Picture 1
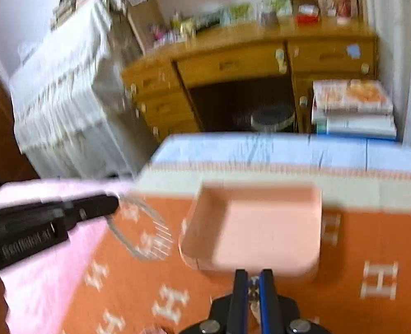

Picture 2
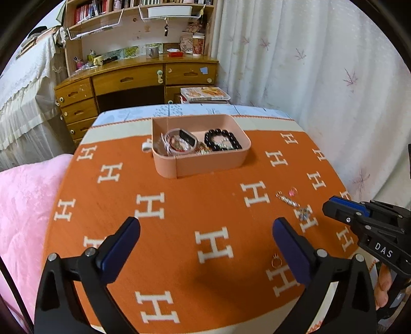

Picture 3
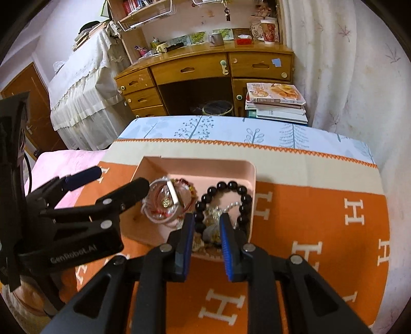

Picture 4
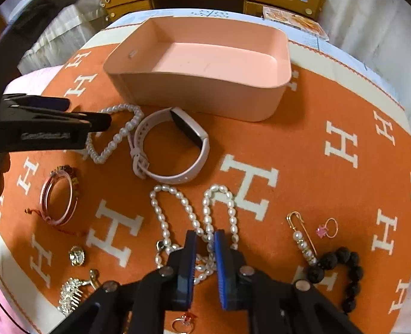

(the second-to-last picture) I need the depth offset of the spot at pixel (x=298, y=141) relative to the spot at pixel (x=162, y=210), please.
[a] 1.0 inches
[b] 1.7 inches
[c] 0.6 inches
[b]
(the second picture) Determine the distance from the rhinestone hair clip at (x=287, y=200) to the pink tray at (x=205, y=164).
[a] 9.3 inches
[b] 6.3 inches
[b]
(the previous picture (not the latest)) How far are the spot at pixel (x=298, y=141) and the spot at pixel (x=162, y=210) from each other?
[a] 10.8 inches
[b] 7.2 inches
[a]
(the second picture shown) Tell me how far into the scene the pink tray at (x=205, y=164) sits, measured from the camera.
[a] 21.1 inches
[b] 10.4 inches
[b]
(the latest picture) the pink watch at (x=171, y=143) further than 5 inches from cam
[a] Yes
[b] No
[a]
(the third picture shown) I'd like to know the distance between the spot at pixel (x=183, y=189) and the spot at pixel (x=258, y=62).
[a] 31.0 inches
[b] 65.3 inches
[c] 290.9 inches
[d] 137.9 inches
[a]
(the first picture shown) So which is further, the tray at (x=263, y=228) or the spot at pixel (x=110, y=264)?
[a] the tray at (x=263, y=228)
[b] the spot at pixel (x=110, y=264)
[b]
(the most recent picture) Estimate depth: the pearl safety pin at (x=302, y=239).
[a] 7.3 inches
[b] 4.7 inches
[b]
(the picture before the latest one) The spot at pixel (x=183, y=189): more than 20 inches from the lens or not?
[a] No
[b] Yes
[a]
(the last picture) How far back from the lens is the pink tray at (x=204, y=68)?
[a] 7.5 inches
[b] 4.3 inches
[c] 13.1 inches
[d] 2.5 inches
[a]
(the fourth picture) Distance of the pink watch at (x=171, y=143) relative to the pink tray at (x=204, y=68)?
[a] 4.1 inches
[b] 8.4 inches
[a]
